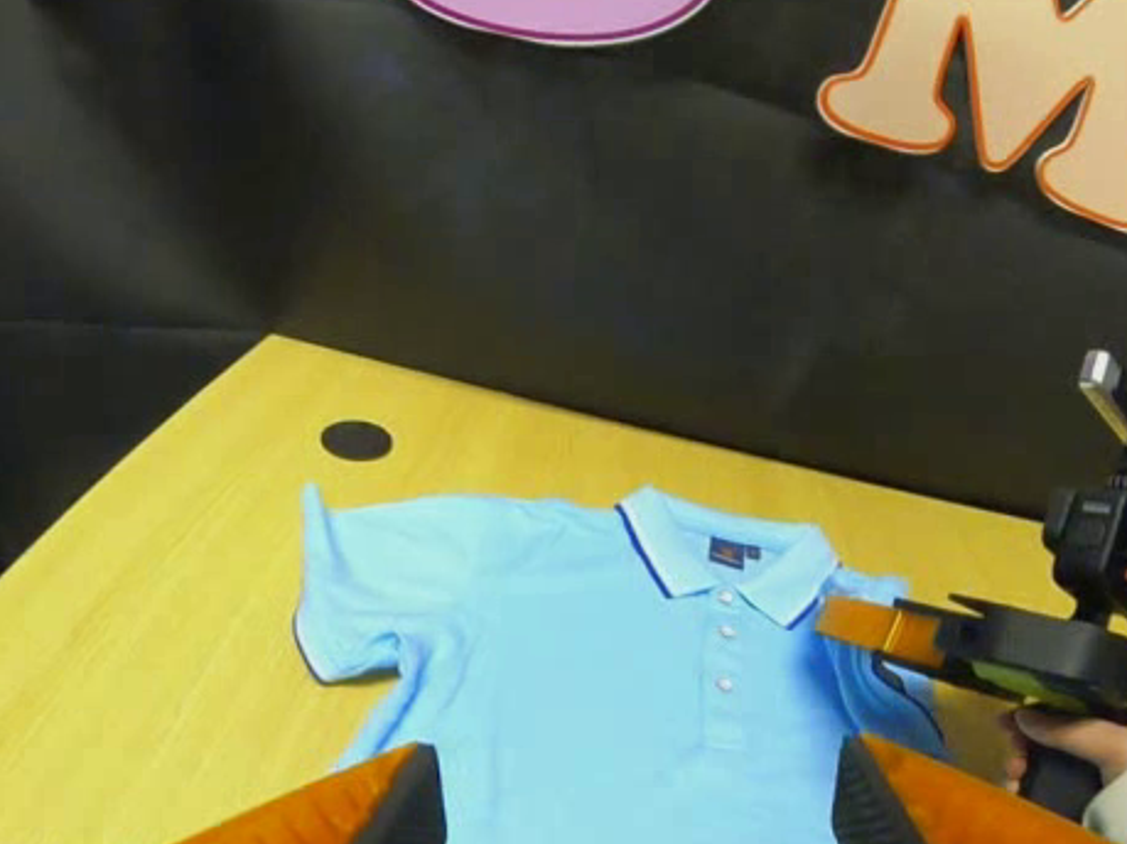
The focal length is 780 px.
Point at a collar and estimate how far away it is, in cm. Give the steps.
Location: (669, 521)
Edges: (632, 536), (825, 582)
Size in pixels = √((825 − 632)² + (582 − 536)²) = 198 px
Actual size ≈ 13.7 cm
Depth = focal length × actual size / size in pixels = 780 × 13.7 / 198 = 54.0 cm
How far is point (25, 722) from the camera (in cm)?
24.7
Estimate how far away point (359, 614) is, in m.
0.39
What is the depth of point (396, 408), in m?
0.58
